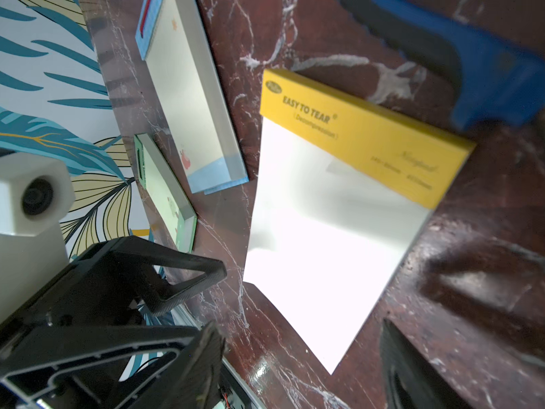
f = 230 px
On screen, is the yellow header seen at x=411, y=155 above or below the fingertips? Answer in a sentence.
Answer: In the picture, the yellow header seen at x=411, y=155 is above the fingertips.
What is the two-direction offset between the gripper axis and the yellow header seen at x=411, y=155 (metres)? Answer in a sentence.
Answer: The gripper should go 0.036 m to the right and 0.067 m up.
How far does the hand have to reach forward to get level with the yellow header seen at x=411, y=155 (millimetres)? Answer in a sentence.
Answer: In the gripper's forward direction, the gap from the tips to the yellow header seen at x=411, y=155 measures 11 mm.
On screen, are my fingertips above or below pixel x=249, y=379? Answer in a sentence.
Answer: In the photo, the fingertips are above pixel x=249, y=379.
